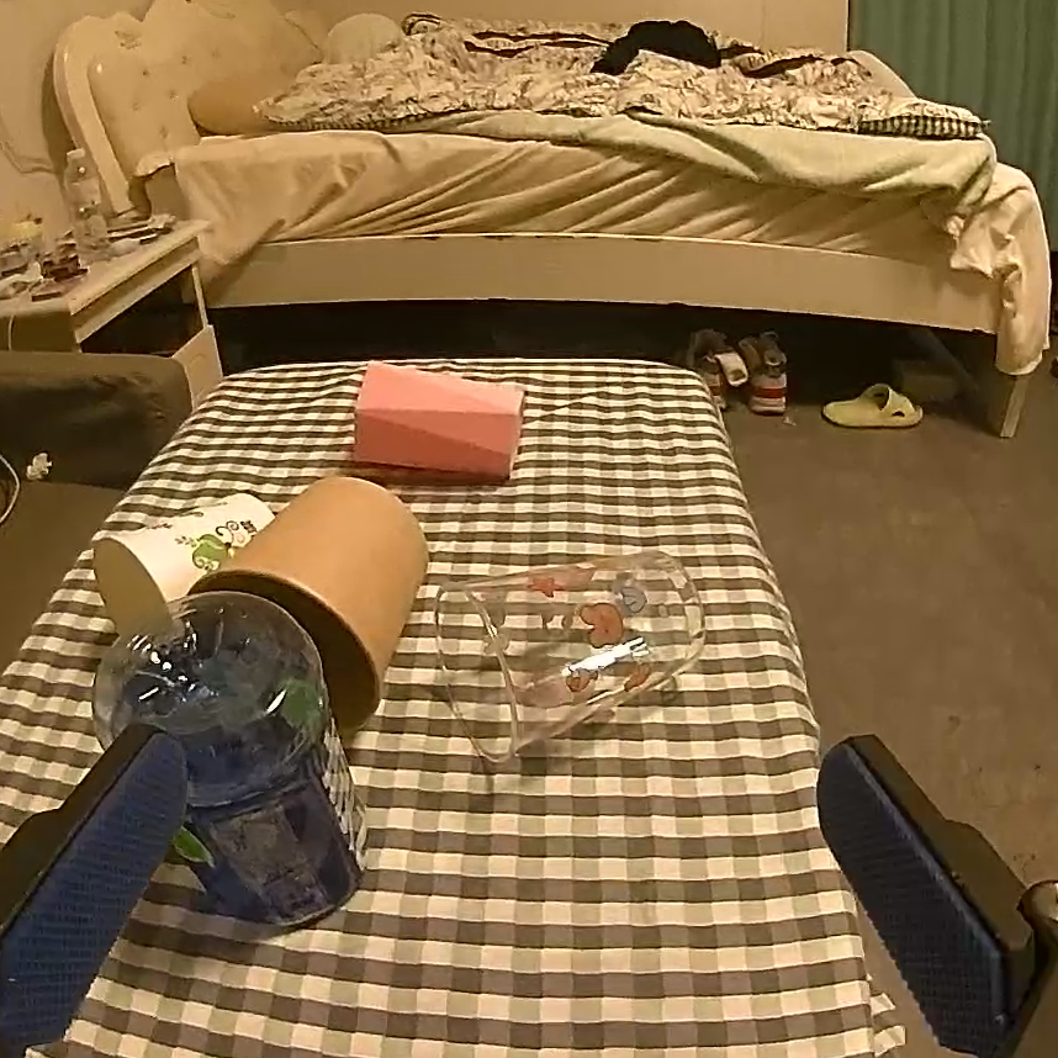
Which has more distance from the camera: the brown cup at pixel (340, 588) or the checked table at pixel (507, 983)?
The brown cup
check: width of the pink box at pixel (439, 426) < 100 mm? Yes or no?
Yes
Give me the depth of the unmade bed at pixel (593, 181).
134.6 cm
